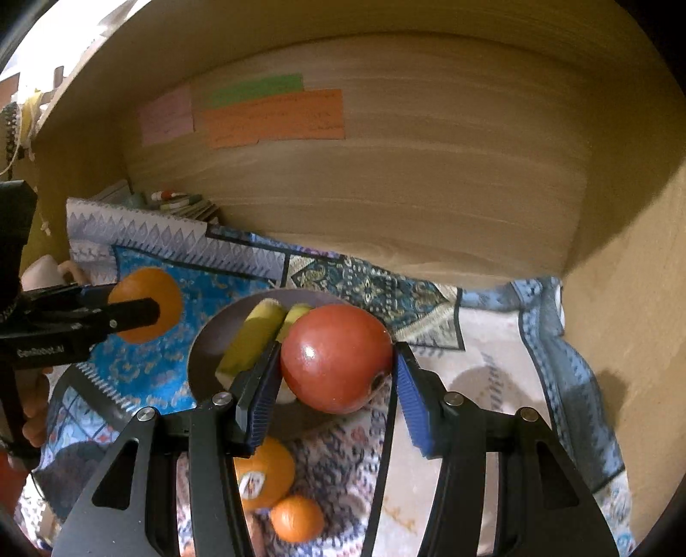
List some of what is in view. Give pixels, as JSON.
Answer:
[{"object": "wooden side wall", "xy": [634, 299]}]

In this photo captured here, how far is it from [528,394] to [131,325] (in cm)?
34.6

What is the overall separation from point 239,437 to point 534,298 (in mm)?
354

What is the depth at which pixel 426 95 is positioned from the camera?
0.724 feet

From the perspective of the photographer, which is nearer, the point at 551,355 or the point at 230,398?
the point at 230,398

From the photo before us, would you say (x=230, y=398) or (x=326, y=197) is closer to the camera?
(x=230, y=398)

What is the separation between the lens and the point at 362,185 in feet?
1.002

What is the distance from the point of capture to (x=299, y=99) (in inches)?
10.25

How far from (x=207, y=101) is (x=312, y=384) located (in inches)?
15.61

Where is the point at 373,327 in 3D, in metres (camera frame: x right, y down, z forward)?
(0.015, 0.017, 0.103)

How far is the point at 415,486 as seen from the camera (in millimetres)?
150

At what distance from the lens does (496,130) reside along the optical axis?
0.705 ft

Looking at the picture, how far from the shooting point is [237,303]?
311 mm

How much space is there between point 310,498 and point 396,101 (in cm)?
36.7

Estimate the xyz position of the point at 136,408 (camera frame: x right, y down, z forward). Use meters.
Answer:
(-0.207, 0.130, 0.194)

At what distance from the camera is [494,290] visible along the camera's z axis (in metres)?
0.297

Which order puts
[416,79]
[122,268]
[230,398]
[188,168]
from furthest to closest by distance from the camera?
[188,168]
[122,268]
[416,79]
[230,398]

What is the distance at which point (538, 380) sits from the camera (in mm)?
211
